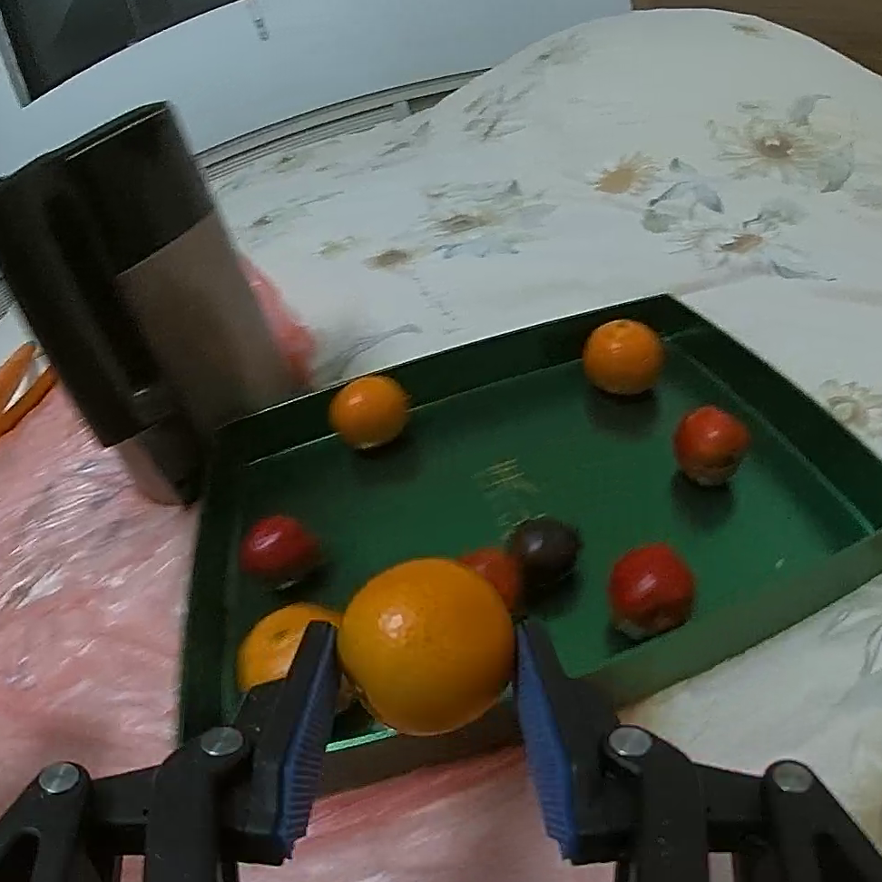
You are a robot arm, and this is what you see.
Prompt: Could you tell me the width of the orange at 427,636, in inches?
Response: 1.3 inches

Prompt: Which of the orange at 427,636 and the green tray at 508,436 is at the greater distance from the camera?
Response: The green tray

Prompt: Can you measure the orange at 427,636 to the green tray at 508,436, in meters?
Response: 0.207 meters

